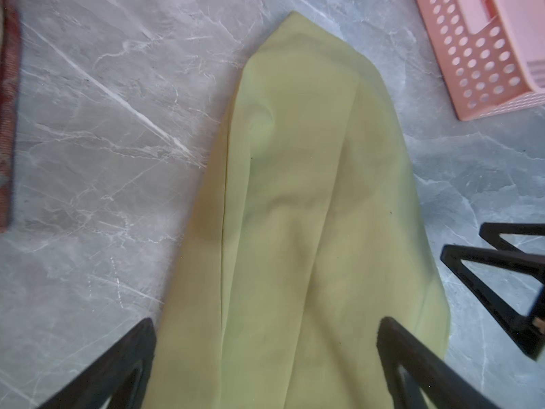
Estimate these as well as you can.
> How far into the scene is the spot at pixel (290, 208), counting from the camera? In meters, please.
0.230 m.
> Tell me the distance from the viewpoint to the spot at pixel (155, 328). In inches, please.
7.7 in.
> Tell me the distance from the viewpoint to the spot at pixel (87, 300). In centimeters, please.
18.5 cm.
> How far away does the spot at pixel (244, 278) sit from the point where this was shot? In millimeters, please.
223 mm.
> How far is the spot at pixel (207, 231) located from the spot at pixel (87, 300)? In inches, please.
4.4 in.
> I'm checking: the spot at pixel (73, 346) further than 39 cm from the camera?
Nope.
